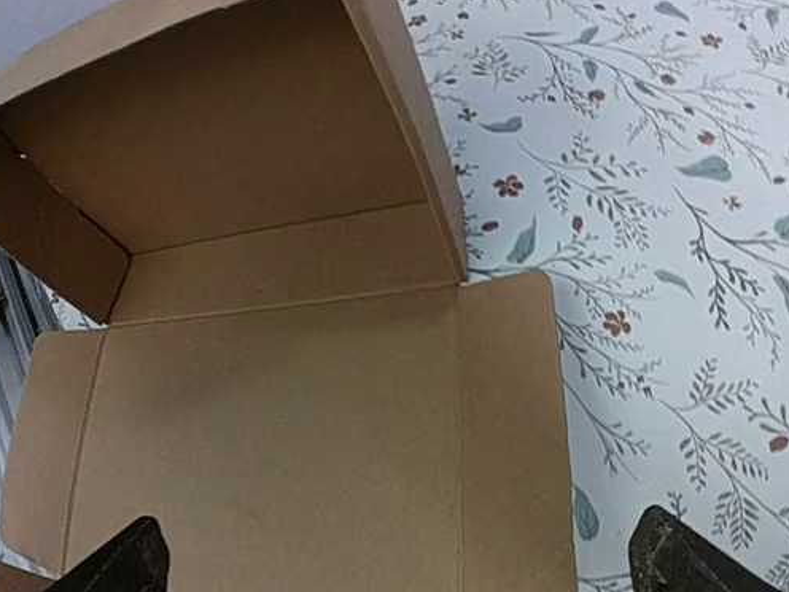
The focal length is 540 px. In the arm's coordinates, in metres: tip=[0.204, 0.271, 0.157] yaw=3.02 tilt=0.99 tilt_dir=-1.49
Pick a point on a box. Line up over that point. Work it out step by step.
Box: at (215, 163)
Going straight down, the gripper lands at: (497, 547)
Error right in the picture ~ -0.130 m
Error up in the picture ~ 0.202 m
Picture right, in the arm's axes = (cos(yaw), sin(yaw)) = (cos(3.02), sin(3.02)) = (-0.993, 0.121)
Picture up, in the arm's axes = (-sin(yaw), cos(yaw)) = (-0.121, -0.993)
Move = error right * picture right + error up * picture up = -0.130 * (-0.993, 0.121) + 0.202 * (-0.121, -0.993) = (0.105, -0.216) m
New position = tip + move = (0.204, 0.271) + (0.105, -0.216) = (0.309, 0.055) m
Distance to move = sqrt(0.105**2 + (-0.216)**2) = 0.240 m
Lined up already (within 0.02 m)? 0.240 >= 0.02, so no
